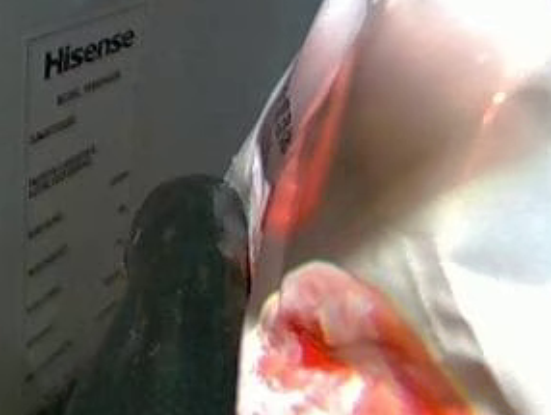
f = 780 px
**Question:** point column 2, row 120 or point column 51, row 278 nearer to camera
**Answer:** point column 2, row 120

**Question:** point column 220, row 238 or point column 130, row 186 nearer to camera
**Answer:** point column 220, row 238

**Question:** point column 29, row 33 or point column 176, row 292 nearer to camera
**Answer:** point column 176, row 292

